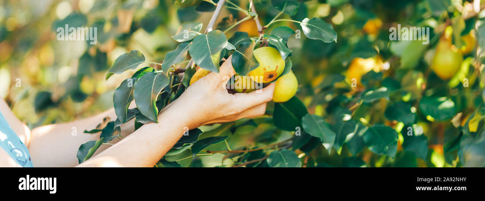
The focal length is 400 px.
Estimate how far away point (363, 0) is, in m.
0.924
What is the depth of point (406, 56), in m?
0.860
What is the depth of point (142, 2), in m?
1.110
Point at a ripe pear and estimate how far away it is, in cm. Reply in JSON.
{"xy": [446, 60], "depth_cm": 83.2}
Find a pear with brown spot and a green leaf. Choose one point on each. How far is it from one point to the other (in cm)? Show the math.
Pear with brown spot: pixel (267, 65), depth ≈ 61.8 cm
Green leaf: pixel (149, 93), depth ≈ 59.1 cm
Offset across the image ≈ 18.1 cm
Depth offset = 61.8 - 59.1 = 2.7 cm
Total distance = √(offset across the image² + depth offset²) = √(18.1² + 2.7²) = 18.3 cm
